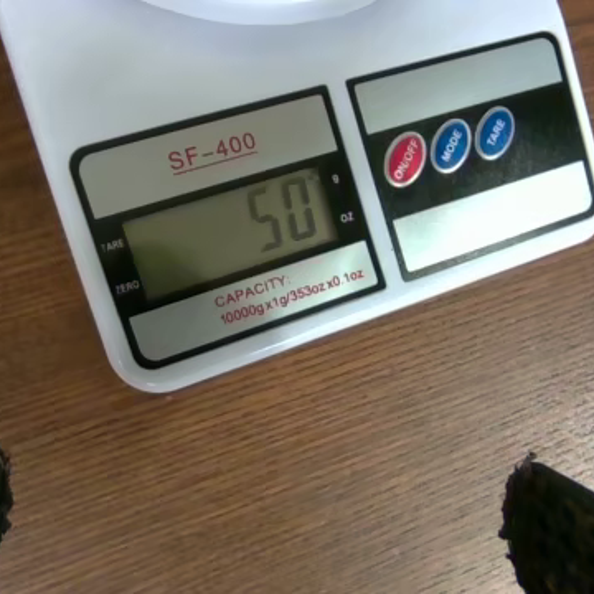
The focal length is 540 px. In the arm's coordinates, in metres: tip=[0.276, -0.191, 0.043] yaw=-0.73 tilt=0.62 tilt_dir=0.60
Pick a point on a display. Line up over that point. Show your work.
Display: pixel (230, 231)
Spot straight below the gripper: (230, 447)
Gap right in the image ≈ -0.003 m
Gap up in the image ≈ 0.055 m
Image right, in the arm's axes = (cos(yaw), sin(yaw)) = (cos(-0.73), sin(-0.73)) = (0.745, -0.667)
Image up, in the arm's axes = (-sin(yaw), cos(yaw)) = (0.667, 0.745)
Move = gap right × image right + gap up × image up = -0.003 × (0.745, -0.667) + 0.055 × (0.667, 0.745) = (0.034, 0.043) m
Target = tip + move = (0.276, -0.191) + (0.034, 0.043) = (0.310, -0.148) m
Length of the move = √(0.034² + 0.043²) = 0.055 m
Lined up to begin with (within 0.02 m)? 0.055 ≥ 0.02, so no
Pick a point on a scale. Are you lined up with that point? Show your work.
Scale: pixel (315, 165)
Spot straight below the gripper: (230, 447)
Gap right in the image ≈ 0.019 m
Gap up in the image ≈ 0.073 m
Image right, in the arm's axes = (cos(yaw), sin(yaw)) = (cos(-0.73), sin(-0.73)) = (0.745, -0.667)
Image up, in the arm's axes = (-sin(yaw), cos(yaw)) = (0.667, 0.745)
Move = gap right × image right + gap up × image up = 0.019 × (0.745, -0.667) + 0.073 × (0.667, 0.745) = (0.063, 0.042) m
Target = tip + move = (0.276, -0.191) + (0.063, 0.042) = (0.339, -0.149) m
Length of the move = √(0.063² + 0.042²) = 0.076 m
Lined up (within 0.02 m)? 0.076 ≥ 0.02, so no
